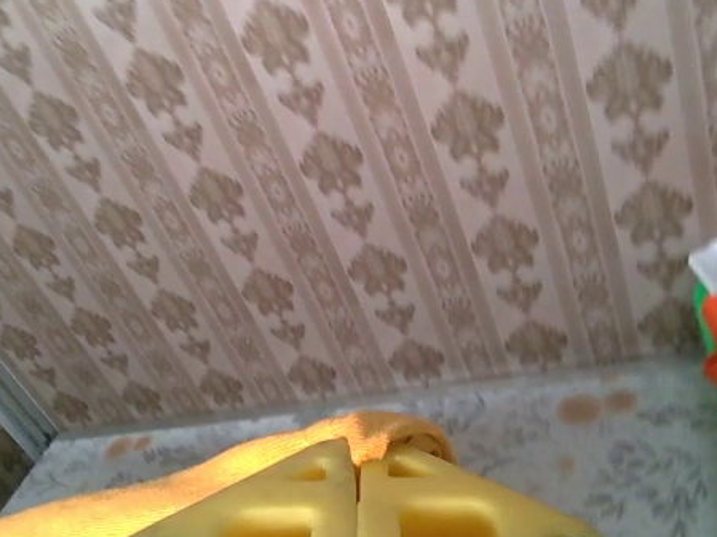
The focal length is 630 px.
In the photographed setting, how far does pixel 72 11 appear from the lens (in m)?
0.586

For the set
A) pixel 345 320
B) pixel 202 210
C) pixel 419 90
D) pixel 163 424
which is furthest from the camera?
pixel 163 424

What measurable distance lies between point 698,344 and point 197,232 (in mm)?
558

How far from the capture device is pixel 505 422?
2.170ft

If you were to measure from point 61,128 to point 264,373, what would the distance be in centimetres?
38.7

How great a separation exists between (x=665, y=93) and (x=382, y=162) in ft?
0.846

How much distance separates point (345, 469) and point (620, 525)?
53.2 cm

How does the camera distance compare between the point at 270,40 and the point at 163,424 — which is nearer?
the point at 270,40

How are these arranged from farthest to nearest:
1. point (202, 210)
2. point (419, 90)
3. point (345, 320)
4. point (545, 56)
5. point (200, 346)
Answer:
1. point (200, 346)
2. point (345, 320)
3. point (202, 210)
4. point (419, 90)
5. point (545, 56)

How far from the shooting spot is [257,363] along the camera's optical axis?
32.26 inches

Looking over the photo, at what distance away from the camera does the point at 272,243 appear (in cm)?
70.1

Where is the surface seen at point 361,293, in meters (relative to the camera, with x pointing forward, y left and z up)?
(0.716, -0.003, -0.027)

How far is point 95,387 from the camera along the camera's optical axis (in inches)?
36.35

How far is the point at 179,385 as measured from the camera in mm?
879

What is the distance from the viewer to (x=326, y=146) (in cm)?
61.6

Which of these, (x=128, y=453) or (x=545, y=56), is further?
(x=128, y=453)

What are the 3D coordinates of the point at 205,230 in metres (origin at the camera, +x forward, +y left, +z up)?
(0.710, 0.176, 0.043)

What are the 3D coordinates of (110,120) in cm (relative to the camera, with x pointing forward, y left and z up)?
(65.0, 26.4, 15.7)

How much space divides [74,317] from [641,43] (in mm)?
750

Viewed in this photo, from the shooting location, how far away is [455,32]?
528 millimetres

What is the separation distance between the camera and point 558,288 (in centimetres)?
65.8

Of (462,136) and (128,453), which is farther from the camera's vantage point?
(128,453)

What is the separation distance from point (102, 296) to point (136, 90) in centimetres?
30.6
